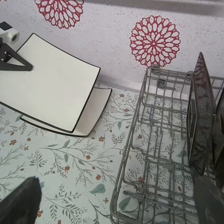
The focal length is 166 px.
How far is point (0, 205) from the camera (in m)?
0.071
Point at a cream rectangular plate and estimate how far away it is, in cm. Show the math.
Position in the image: (41, 77)
Opposite edges: (23, 113), (57, 48)
Size in pixels = √((57 - 23)² + (113 - 48)²) = 73 px
Actual size ≈ 20.1 cm
Distance from the camera = focal length · actual size / size in pixels = 166 · 20.1 / 73 = 45.7 cm
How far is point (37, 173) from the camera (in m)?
0.382
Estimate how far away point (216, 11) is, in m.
0.458
